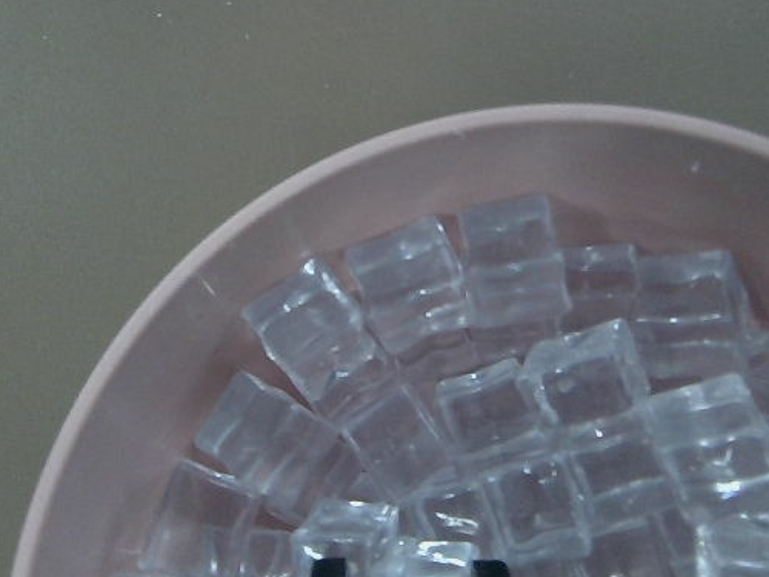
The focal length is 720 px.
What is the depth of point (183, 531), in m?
0.159
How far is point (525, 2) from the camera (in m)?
0.241
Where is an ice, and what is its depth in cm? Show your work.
Position in the image: (197, 537)
Edges: (158, 513), (243, 545)
Size in pixels = sqrt((243 - 158)**2 + (545 - 513)**2) = 91 px
Real size ~ 2.0 cm
Depth = focal length * real size / size in pixels = 720 * 2.0 / 91 = 15.8 cm
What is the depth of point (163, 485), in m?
0.158
